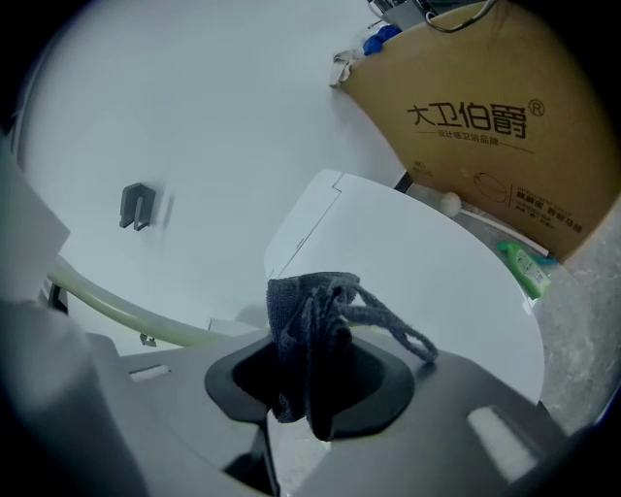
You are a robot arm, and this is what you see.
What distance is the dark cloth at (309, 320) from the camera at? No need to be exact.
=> approximately 0.06 m
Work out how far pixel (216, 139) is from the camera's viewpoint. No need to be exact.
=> approximately 0.39 m
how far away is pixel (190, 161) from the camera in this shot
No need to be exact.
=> approximately 0.39 m
